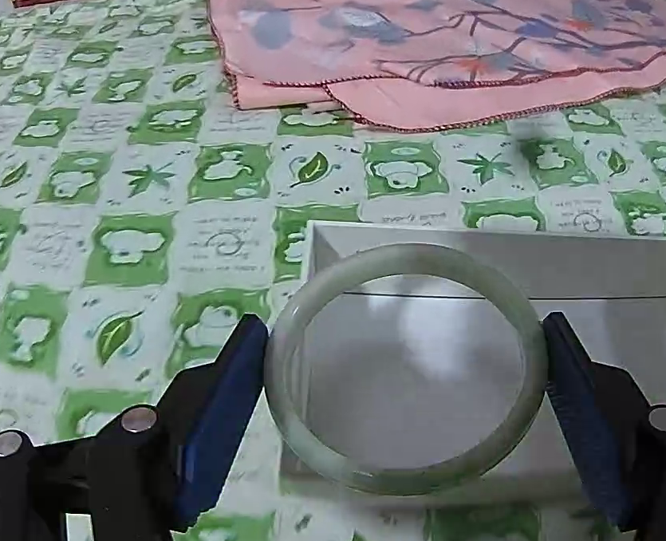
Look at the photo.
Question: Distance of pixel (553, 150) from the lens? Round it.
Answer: The distance from the camera to pixel (553, 150) is 27 cm.

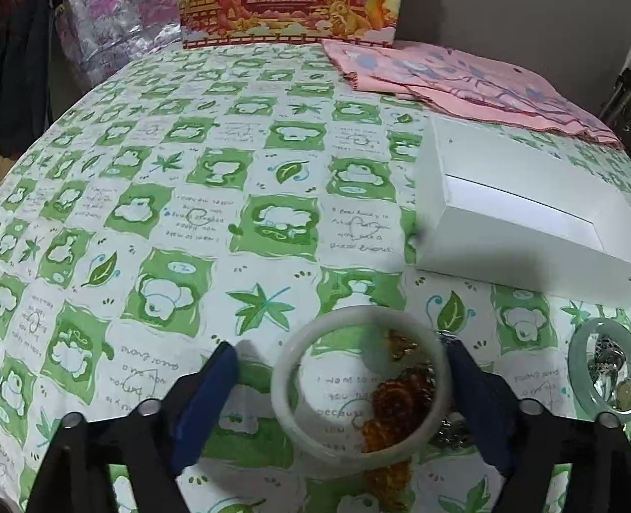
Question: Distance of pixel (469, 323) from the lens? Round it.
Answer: The distance from the camera to pixel (469, 323) is 13 cm.

